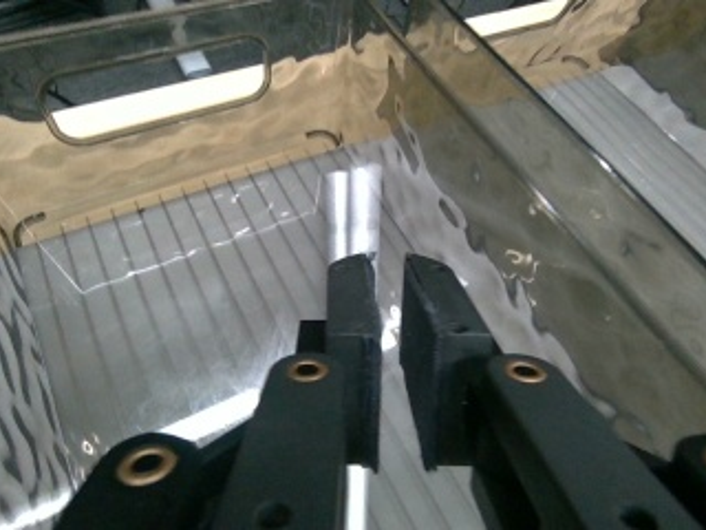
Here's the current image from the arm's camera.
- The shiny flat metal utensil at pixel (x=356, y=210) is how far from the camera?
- 22 cm
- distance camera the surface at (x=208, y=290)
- 19 cm
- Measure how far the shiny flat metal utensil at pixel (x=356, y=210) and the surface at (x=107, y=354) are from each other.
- 12 cm
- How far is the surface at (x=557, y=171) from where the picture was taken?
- 16 cm
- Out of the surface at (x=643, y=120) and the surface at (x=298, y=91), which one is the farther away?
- the surface at (x=643, y=120)
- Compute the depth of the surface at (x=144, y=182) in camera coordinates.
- 21 cm
